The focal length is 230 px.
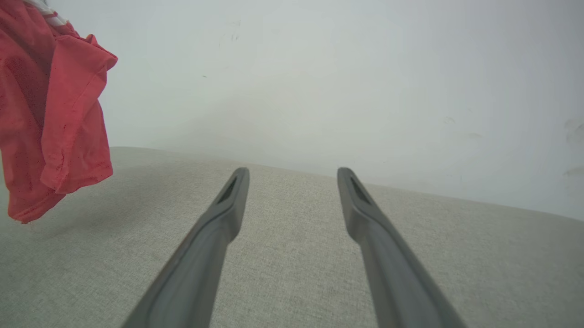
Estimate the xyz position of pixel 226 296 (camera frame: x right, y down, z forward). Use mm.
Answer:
(-59, 124, 201)

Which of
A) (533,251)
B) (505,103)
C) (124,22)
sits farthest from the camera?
(124,22)

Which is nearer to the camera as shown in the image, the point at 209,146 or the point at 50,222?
the point at 50,222

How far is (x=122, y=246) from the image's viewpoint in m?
0.25

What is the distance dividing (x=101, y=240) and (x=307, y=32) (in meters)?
0.50

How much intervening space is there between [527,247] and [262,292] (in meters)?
0.32

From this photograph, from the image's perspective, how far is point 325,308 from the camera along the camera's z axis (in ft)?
0.63

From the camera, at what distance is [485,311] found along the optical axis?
0.19 metres

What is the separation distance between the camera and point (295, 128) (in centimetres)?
56.8

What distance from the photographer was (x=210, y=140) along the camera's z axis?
0.68 meters

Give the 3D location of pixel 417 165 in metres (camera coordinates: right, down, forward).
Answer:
(0.292, 0.008, 0.510)

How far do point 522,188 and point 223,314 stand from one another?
24.59 inches

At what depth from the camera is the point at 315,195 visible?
0.35m

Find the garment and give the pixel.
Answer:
(50, 123)

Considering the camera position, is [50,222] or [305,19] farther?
[305,19]

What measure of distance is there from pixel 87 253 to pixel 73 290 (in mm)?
48

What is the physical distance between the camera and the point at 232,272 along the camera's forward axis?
224mm

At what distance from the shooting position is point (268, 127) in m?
0.59
